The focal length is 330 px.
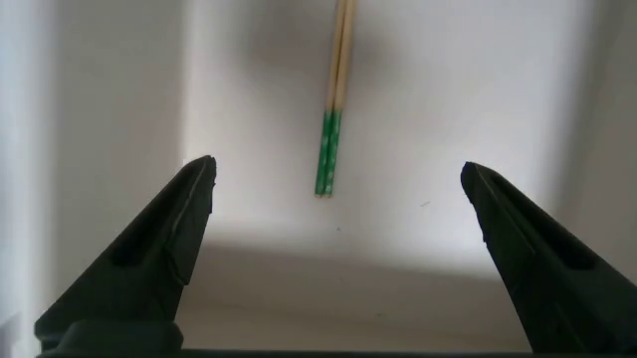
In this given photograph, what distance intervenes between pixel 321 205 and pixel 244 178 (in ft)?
0.236

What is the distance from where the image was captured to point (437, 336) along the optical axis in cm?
28.4

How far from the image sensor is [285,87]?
0.265 m

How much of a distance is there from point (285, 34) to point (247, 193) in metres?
0.136

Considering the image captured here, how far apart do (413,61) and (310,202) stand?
5.58 inches

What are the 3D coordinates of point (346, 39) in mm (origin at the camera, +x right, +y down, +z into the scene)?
(23, -108, 251)

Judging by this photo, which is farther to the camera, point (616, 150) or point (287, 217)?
point (287, 217)

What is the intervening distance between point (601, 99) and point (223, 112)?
0.279 m

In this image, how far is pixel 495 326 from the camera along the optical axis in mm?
279

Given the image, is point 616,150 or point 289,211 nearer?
point 616,150

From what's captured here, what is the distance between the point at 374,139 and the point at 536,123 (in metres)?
0.127

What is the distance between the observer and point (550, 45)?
0.785 feet

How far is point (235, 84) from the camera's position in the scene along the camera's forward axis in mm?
269

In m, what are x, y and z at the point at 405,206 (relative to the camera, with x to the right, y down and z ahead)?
(0.075, 0.024, 0.276)

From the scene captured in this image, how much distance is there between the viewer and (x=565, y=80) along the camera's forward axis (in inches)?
9.56

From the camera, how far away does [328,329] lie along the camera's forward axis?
0.282 m

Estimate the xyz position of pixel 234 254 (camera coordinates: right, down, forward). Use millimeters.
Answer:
(-76, 69, 297)

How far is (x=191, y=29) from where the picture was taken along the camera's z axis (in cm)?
26.7

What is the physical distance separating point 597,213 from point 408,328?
174 millimetres

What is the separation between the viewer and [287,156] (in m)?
0.276
